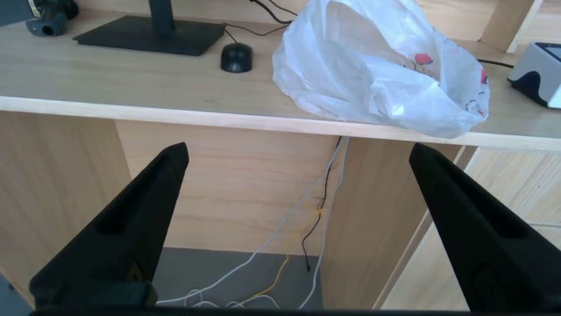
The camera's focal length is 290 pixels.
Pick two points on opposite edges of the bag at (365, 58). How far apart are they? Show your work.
Actual size ≈ 29.5 cm
Opposite edges: (280, 44), (487, 79)
Size in pixels = √((487 - 280)² + (79 - 44)²) = 210 px
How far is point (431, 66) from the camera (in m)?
0.435
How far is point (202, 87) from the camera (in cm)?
39.9
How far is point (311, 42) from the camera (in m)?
0.353
